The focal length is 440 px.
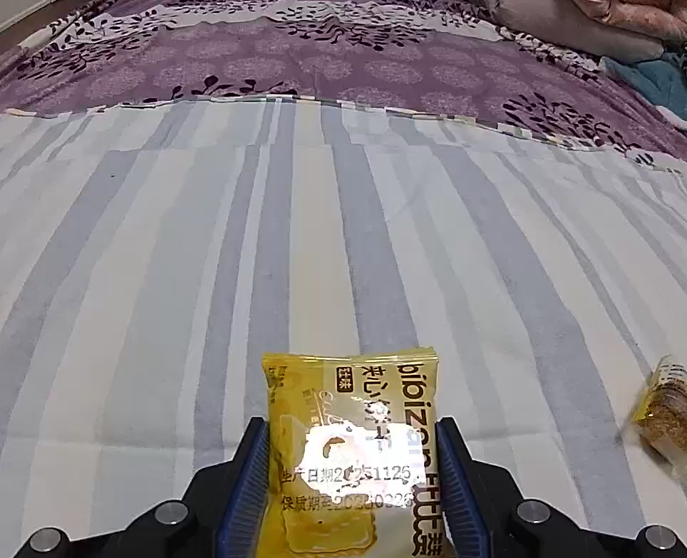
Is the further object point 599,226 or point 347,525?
point 599,226

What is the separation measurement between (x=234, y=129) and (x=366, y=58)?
0.359m

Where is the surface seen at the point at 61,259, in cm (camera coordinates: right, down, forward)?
(-16.9, -1.6, 22.5)

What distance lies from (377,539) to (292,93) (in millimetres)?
575

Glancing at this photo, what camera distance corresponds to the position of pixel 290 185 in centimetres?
29.7

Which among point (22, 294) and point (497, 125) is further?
point (497, 125)

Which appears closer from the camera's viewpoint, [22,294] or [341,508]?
[341,508]

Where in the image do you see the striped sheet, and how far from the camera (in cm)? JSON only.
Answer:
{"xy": [139, 280], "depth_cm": 21.6}

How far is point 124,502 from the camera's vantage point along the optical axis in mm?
132

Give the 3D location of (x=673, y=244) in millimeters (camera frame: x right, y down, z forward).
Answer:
(284, -37, 301)

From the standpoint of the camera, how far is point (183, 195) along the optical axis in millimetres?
281

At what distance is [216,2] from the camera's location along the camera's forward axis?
37.40 inches

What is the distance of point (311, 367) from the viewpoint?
0.407 feet

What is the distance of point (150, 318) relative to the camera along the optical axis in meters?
0.197

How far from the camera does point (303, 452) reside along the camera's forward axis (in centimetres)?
10.9

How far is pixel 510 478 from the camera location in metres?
0.085

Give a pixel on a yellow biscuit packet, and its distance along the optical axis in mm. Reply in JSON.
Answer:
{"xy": [353, 473], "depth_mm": 105}

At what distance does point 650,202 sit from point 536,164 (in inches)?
5.30

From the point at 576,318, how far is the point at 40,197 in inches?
14.76
